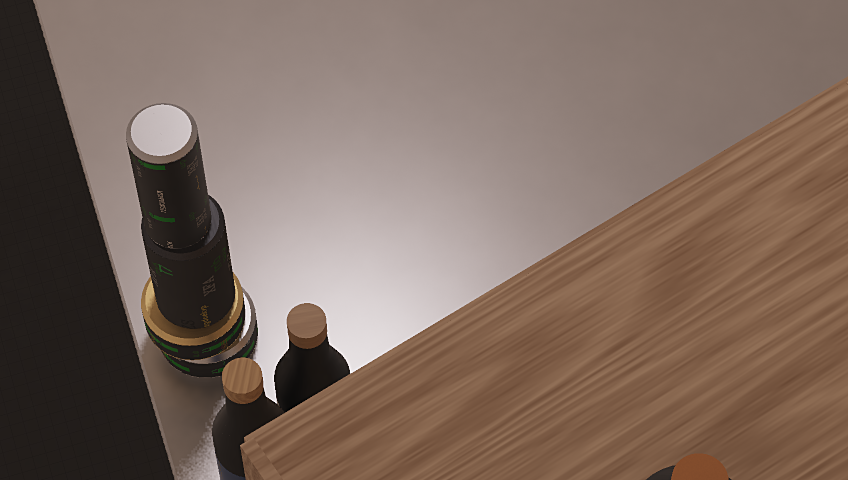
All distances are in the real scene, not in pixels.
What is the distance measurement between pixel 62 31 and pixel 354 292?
38.7 centimetres

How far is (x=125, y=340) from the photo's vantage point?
3.028 metres

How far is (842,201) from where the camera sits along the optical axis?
160.2cm

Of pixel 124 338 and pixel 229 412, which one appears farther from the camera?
pixel 124 338

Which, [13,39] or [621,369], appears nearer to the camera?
[621,369]

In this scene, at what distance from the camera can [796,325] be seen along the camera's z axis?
1.556 meters

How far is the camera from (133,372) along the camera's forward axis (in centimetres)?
300.6

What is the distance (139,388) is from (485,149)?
93.8 cm

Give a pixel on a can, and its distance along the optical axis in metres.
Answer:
(193, 276), 1.941 metres

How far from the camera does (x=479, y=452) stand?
151.3 centimetres

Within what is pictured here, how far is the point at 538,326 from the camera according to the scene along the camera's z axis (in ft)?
5.109

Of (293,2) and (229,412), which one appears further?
(293,2)

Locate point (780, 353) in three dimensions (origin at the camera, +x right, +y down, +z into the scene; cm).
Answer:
(22.5, 7.2, 154.6)

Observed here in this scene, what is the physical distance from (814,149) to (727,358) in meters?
0.169

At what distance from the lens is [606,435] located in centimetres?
151.9

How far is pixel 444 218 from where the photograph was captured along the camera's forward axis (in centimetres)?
215.3

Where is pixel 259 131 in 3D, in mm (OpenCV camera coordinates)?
(-147, -97, 2200)

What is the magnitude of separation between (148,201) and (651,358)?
48.4cm
